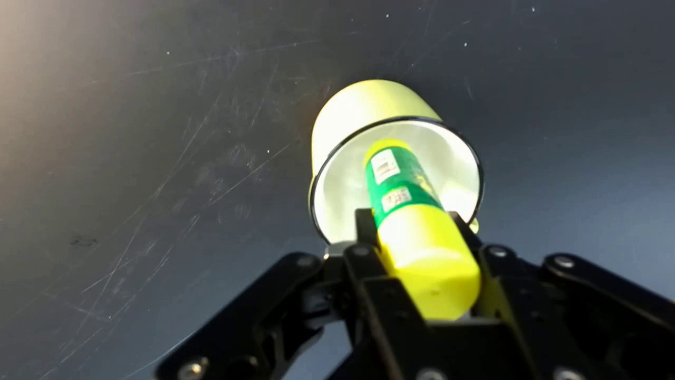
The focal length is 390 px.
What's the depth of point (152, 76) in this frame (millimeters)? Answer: about 247 millimetres
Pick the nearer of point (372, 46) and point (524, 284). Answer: point (524, 284)
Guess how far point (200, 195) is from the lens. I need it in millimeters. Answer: about 297 millimetres
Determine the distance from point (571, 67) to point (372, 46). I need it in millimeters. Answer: about 143 millimetres
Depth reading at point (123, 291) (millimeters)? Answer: about 341 millimetres
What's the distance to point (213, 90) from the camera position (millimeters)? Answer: about 256 millimetres
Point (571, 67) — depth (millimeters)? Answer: about 271 millimetres
